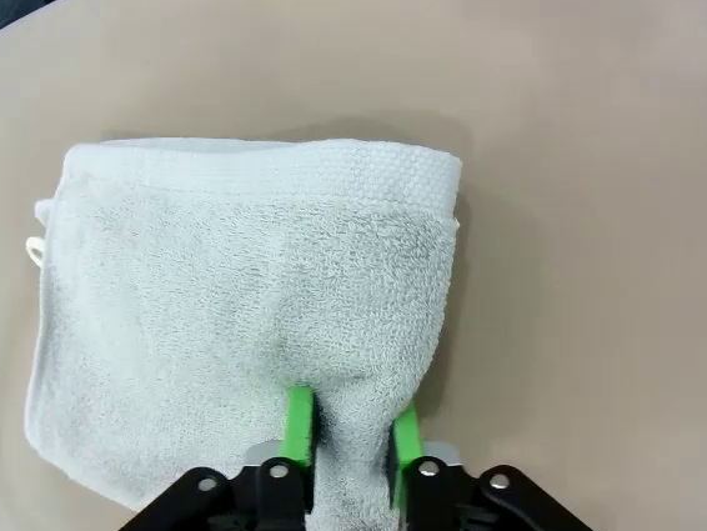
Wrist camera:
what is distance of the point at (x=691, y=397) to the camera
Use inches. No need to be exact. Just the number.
5
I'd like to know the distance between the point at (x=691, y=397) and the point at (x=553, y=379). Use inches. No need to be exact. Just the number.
2
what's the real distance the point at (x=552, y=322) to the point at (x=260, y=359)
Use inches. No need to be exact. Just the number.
4
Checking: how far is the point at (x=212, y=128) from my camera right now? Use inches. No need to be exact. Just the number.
7
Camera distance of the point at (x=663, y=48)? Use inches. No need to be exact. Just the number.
5
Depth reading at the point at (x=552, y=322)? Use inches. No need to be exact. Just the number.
6
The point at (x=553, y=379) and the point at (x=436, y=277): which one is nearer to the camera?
point at (x=436, y=277)
